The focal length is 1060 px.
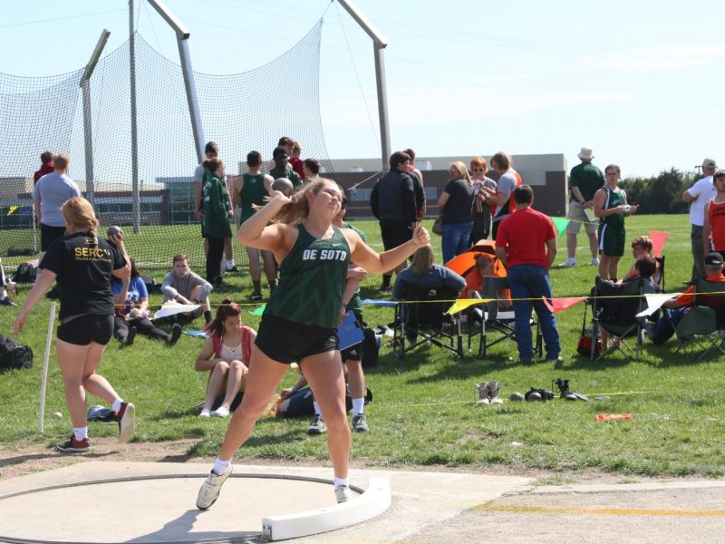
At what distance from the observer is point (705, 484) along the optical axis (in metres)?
6.59

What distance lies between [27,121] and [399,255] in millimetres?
14287

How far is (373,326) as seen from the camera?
14.4 meters

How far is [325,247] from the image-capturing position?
592cm

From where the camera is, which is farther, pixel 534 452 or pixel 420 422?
pixel 420 422

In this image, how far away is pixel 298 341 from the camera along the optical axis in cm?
591

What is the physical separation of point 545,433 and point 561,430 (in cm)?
22

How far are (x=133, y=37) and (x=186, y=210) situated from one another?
308 centimetres

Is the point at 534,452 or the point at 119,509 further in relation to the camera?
the point at 534,452

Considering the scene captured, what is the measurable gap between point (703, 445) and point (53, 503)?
14.8 ft

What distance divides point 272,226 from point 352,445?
9.16ft

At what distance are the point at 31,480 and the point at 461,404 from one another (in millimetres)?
4221

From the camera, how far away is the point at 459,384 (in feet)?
36.8

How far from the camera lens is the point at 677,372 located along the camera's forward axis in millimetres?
11418

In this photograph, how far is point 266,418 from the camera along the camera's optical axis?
9.60 m

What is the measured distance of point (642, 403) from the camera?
9571mm

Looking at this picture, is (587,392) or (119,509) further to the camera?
(587,392)

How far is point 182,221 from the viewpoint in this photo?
19.2 meters

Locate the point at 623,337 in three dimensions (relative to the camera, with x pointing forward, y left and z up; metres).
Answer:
(12.29, -3.04, -0.76)

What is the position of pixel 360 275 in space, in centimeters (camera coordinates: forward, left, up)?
(842, 2, -3)

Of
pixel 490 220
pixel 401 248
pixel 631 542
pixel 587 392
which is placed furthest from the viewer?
pixel 490 220

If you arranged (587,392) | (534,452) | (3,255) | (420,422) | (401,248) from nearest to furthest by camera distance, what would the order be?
(401,248) < (534,452) < (420,422) < (587,392) < (3,255)

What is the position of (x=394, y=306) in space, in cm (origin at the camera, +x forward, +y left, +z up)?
(1505, -46, -48)
